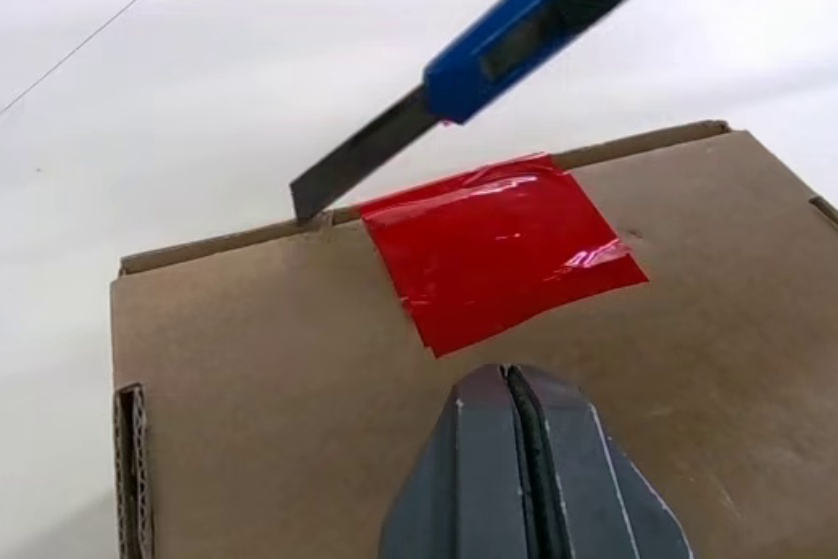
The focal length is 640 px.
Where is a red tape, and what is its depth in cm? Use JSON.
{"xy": [495, 250], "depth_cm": 13.3}
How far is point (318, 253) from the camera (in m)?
0.134
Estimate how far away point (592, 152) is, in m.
0.153
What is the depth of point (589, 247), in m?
0.132
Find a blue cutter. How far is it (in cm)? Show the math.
Pixel: (505, 49)
Edge pixels: (455, 41), (496, 97)
Apparent span = √((496 - 455)² + (97 - 41)²) = 69 px
Actual span ≈ 1.2 cm
Depth = focal length × actual span / apparent span = 640 × 1.2 / 69 = 11.1 cm
